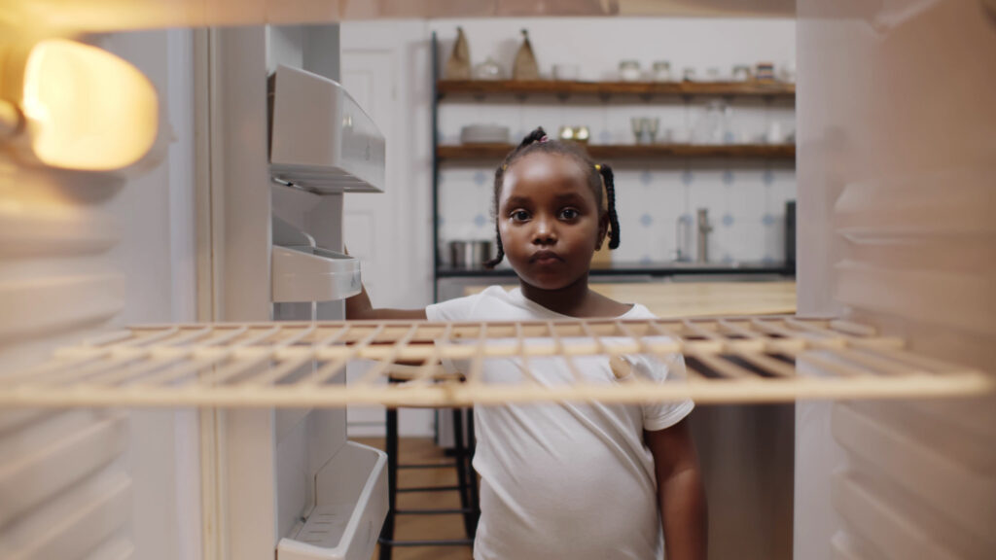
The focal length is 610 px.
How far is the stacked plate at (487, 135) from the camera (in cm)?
302.7
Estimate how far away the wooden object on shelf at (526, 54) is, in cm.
313.9
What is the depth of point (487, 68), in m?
3.09
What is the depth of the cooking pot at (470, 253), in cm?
299.8
